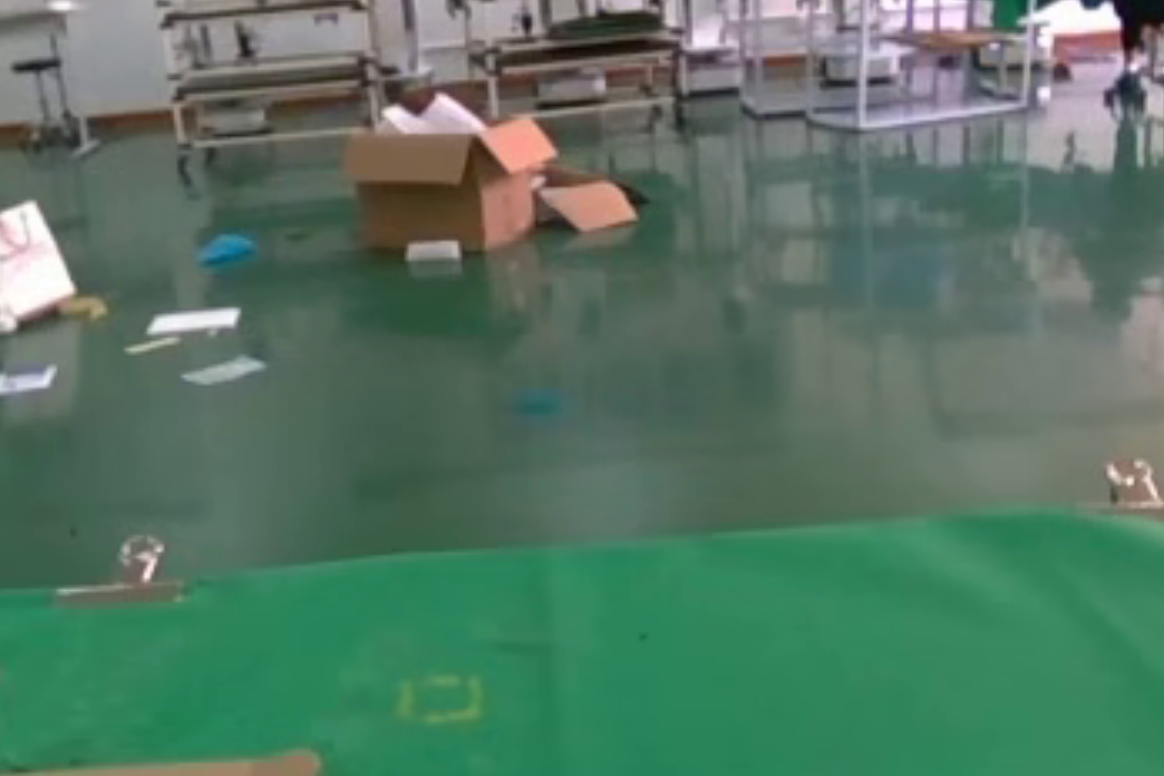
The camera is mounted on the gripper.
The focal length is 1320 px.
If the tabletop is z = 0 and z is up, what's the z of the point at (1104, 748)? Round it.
0.00 metres.
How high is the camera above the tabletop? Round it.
0.34 metres.
